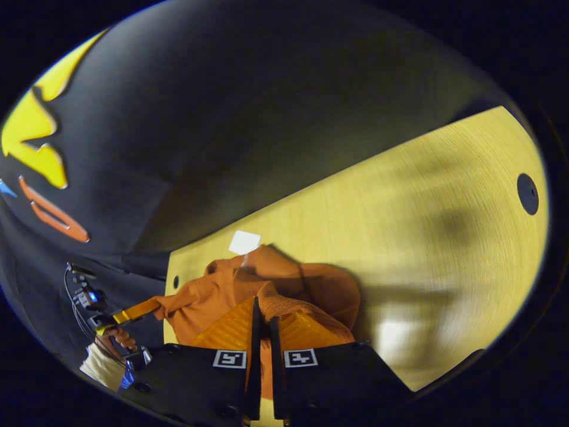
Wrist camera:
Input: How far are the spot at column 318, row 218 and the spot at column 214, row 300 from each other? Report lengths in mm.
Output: about 276 mm
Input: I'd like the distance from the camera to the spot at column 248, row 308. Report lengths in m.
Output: about 0.110 m
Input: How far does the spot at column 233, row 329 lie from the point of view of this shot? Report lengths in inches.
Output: about 3.3 in
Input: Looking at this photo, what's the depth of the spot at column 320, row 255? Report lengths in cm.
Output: about 24.4 cm
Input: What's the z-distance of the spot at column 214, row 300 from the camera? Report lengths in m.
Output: about 0.332 m
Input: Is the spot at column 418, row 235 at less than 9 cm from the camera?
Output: nope
